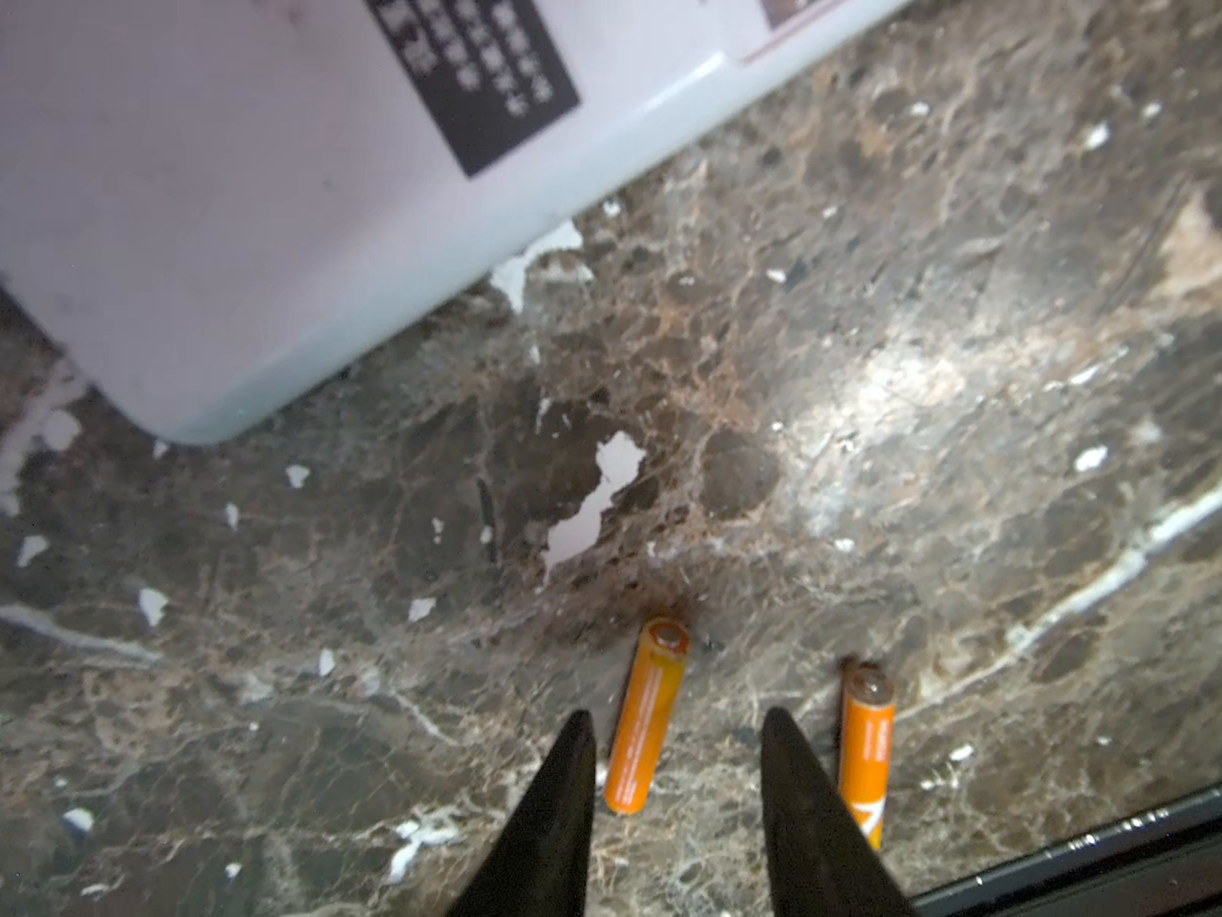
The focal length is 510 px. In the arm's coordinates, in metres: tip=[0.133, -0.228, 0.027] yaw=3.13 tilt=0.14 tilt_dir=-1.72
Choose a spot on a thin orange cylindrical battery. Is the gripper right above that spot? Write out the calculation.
Thin orange cylindrical battery: at (656, 676)
Going straight down, the gripper lands at: (667, 696)
Error right in the picture ≈ -0.002 m
Error up in the picture ≈ 0.005 m
Picture right, in the arm's axes = (cos(yaw), sin(yaw)) = (cos(3.13), sin(3.13)) = (-1.000, 0.012)
Picture up, in the arm's axes = (-sin(yaw), cos(yaw)) = (-0.012, -1.000)
Move = error right × picture right + error up × picture up = -0.002 × (-1.000, 0.012) + 0.005 × (-0.012, -1.000) = (0.002, -0.005) m
Target = tip + move = (0.133, -0.228) + (0.002, -0.005) = (0.135, -0.233) m
Length of the move = √(0.002² + (-0.005)²) = 0.005 m
Lined up (within 0.02 m)? 0.005 < 0.02, so yes
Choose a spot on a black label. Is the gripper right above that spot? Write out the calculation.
Black label: at (473, 49)
Going straight down, the gripper lands at: (667, 696)
Error right in the picture ≈ -0.022 m
Error up in the picture ≈ 0.100 m
Picture right, in the arm's axes = (cos(yaw), sin(yaw)) = (cos(3.13), sin(3.13)) = (-1.000, 0.012)
Picture up, in the arm's axes = (-sin(yaw), cos(yaw)) = (-0.012, -1.000)
Move = error right × picture right + error up × picture up = -0.022 × (-1.000, 0.012) + 0.100 × (-0.012, -1.000) = (0.021, -0.100) m
Target = tip + move = (0.133, -0.228) + (0.021, -0.100) = (0.154, -0.328) m
Length of the move = √(0.021² + (-0.100)²) = 0.102 m
Lined up (within 0.02 m)? 0.102 ≥ 0.02, so no
